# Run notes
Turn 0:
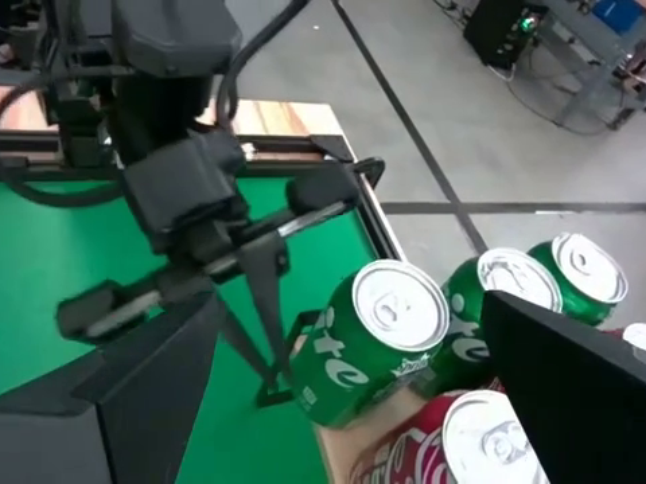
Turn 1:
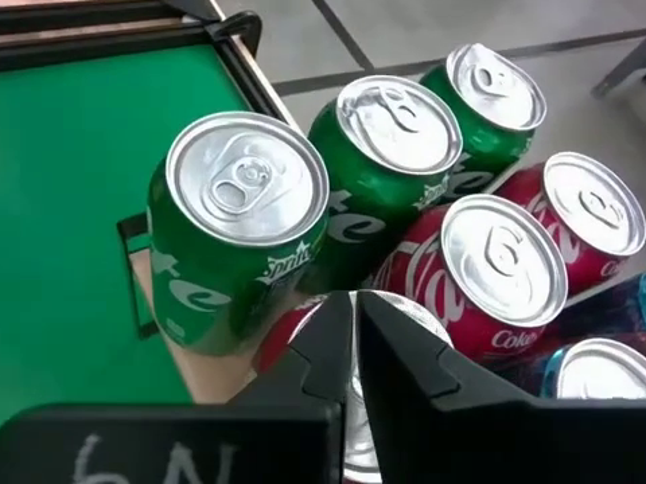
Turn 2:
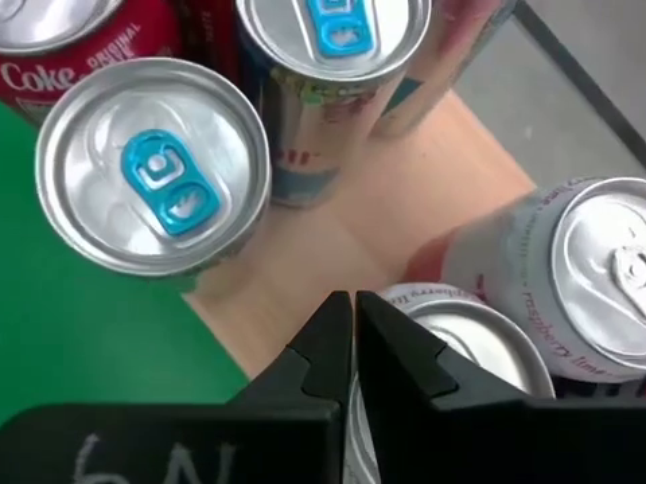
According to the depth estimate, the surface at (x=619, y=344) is 0.4ft from the camera.
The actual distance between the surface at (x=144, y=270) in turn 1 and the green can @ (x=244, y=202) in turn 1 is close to 0.4ft.
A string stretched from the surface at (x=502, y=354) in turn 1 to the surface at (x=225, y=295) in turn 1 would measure 0.3ft.
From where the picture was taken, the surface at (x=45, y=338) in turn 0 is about 1.4ft away.
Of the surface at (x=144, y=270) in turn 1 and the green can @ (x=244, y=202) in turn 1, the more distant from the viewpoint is the surface at (x=144, y=270) in turn 1.
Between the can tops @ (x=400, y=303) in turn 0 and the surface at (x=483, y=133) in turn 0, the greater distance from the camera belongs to the surface at (x=483, y=133) in turn 0.
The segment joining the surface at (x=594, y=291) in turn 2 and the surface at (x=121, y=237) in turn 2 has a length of 0.4ft.
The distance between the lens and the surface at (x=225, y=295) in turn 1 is 0.5ft.
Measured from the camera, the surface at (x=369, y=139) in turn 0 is 7.2ft away.
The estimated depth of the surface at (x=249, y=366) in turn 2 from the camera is 0.7ft.
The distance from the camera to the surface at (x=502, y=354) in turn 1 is 0.5ft.
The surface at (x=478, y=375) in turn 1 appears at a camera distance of 0.2ft.
